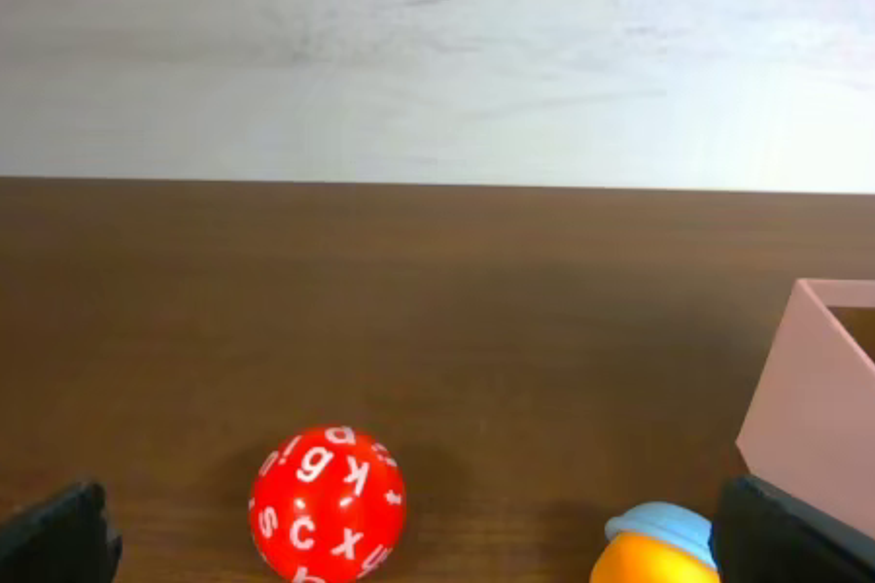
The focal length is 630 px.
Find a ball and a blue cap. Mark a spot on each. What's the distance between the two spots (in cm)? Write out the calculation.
Ball: at (329, 488), depth ≈ 23.9 cm
Blue cap: at (658, 519), depth ≈ 23.6 cm
Difference in the image plane ≈ 12.4 cm
Depth difference = 23.9 - 23.6 = 0.3 cm
Distance = √(difference in the image plane² + depth difference²) = √(12.4² + 0.3²) = 12.4 cm
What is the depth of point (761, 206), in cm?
57.4
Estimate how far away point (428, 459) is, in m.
0.323
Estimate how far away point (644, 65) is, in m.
0.557
